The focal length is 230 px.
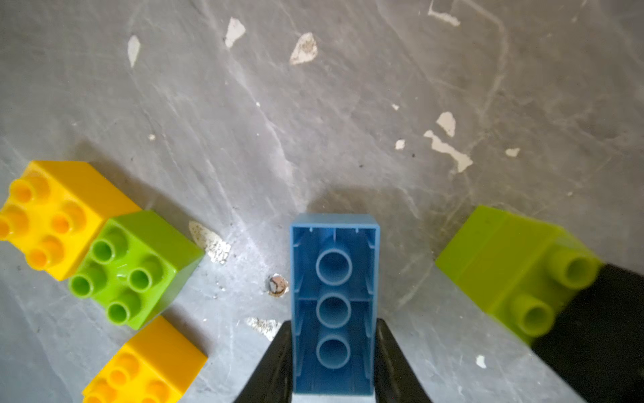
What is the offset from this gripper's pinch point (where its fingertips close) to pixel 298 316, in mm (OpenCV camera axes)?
(-13, -9, -7)

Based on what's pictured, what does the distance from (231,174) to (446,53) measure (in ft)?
0.341

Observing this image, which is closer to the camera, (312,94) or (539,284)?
(539,284)

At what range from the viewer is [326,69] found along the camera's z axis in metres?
0.096

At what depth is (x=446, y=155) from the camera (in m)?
0.100

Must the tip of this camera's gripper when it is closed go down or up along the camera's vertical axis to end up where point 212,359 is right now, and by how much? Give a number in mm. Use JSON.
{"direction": "down", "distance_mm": 23}

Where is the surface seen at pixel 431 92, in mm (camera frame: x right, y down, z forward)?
(44, -44, 96)

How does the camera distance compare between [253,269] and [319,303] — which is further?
[253,269]

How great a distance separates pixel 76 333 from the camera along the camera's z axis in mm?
114

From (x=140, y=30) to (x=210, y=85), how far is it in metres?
0.035

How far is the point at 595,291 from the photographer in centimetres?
6.0

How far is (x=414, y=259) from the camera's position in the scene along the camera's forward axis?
0.106 m

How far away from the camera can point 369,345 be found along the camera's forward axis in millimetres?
84

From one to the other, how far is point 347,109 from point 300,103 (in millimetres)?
21

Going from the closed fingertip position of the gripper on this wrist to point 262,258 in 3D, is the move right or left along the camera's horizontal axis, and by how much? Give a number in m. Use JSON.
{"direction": "left", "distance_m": 0.032}

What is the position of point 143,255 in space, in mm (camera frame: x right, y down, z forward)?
(-72, 19, 87)

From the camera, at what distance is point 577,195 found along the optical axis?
3.97 inches

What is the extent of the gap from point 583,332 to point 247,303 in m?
0.118

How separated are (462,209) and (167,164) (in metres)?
0.134

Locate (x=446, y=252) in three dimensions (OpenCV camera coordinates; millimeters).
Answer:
(52, 21, 101)

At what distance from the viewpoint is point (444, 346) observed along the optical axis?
0.111 m

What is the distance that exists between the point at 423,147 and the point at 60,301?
0.613 feet

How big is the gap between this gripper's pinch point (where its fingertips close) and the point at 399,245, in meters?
0.047

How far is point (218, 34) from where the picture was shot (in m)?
0.095
